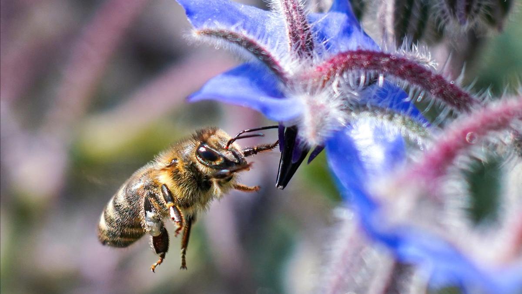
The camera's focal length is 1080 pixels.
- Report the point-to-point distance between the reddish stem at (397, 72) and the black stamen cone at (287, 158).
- I get 1.2cm.
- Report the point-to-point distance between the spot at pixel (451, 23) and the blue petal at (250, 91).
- I get 2.8cm.
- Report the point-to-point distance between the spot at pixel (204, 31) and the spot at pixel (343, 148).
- I get 1.5cm.
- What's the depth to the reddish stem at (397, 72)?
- About 8.6cm.
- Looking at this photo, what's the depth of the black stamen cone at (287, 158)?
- About 8.9cm.
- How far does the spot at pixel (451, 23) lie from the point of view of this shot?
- Looks like 10.2cm.
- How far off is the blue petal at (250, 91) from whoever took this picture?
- Looks like 8.2cm.
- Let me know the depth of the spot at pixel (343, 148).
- Somewhere near 8.6cm.
